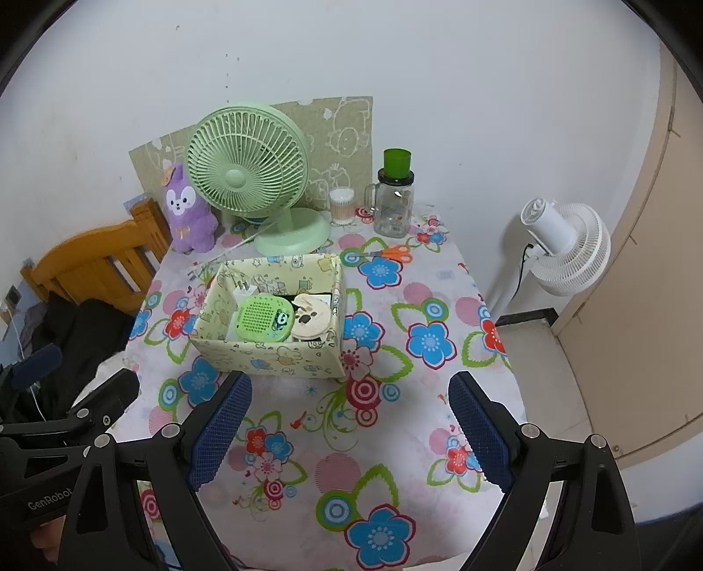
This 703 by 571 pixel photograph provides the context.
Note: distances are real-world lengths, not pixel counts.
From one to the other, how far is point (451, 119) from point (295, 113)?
13.84 inches

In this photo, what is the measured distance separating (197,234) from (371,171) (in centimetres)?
43.2

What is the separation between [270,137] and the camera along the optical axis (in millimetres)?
314

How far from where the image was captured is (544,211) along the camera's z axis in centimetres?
51.0

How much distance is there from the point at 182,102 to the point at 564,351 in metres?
1.82

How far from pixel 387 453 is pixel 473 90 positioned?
719 millimetres

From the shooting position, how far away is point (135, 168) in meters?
0.46

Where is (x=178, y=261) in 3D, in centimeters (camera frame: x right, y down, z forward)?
(-42.0, -9.6, 56.3)

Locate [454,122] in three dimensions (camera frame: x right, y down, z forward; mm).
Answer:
(243, -412, 493)

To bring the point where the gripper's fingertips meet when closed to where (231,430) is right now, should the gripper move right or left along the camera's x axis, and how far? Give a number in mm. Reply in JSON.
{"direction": "left", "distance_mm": 48}

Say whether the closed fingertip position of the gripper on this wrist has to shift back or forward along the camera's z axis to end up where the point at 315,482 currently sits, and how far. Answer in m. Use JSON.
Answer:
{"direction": "forward", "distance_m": 0.153}

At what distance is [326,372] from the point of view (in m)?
0.35

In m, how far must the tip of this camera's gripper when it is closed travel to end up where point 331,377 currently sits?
0.24

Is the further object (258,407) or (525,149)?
(525,149)

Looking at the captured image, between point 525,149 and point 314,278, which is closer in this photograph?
point 314,278

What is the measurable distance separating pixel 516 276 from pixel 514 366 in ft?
2.10

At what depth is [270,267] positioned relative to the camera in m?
0.41

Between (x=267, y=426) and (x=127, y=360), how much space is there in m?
0.34

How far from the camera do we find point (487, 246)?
798 mm

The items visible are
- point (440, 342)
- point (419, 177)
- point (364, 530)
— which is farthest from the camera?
point (419, 177)

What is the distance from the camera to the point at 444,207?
2.229ft

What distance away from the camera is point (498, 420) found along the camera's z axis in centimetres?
7.4

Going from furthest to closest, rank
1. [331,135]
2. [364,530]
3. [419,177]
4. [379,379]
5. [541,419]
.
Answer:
[541,419], [419,177], [331,135], [379,379], [364,530]

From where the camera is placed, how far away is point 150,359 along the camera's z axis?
1.296 feet

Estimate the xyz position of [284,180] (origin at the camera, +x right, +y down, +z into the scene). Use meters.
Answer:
(-0.098, -0.181, 0.372)

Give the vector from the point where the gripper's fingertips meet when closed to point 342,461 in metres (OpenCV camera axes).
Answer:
(-0.011, 0.168, 0.170)

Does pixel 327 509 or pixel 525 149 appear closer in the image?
pixel 327 509
